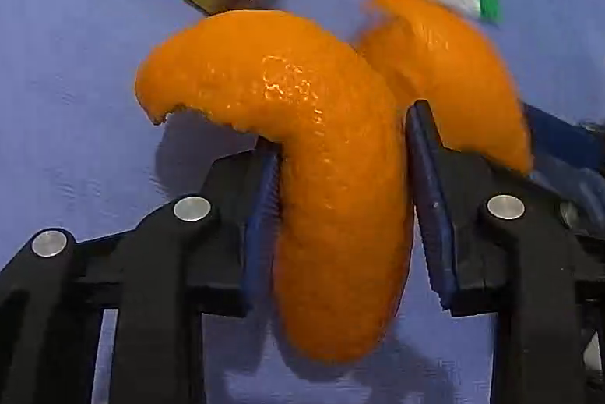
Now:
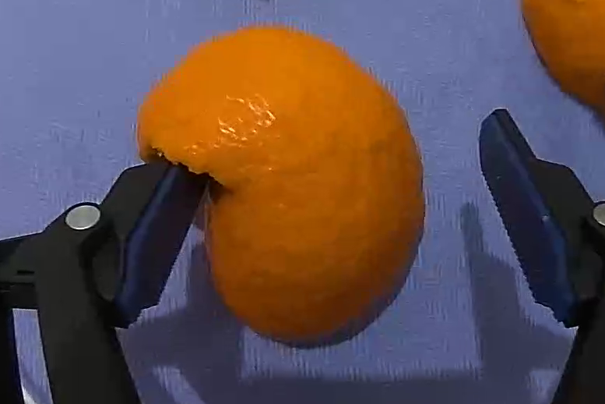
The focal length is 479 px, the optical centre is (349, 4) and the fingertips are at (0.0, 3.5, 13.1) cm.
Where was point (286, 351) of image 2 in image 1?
[274, 374]
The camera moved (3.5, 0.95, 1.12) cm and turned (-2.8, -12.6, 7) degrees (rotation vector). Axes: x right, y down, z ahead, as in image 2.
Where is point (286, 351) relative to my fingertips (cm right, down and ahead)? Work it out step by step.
Match in image 1: (274, 374)
Lens distortion: noticeable, but triangulation still works here
Corrected for the turn = (274, 374) rotated by (2.8, 12.6, -7) degrees = (423, 338)
Shift in x = 423 − 286 = 137 px
Pixels from centre = 423 − 349 = 74 px
Depth = (focal length × move right − pixels from centre × move ahead) ÷ shift = (479 × 3.5 − 74 × 1.12) ÷ 137 = (1676.5 − 82.88) ÷ 137 = 1593.62 ÷ 137 = 11.6 cm
Right of the camera ≈ -1.9 cm
Down from the camera ≈ 10.4 cm
Offset = (right, down, depth) − fingertips = (-1.9, 10.4, 11.6) − (0.0, 3.5, 13.1) = (-1.9, 6.9, -1.5) cm
Would closing now pinch that exact spot? no
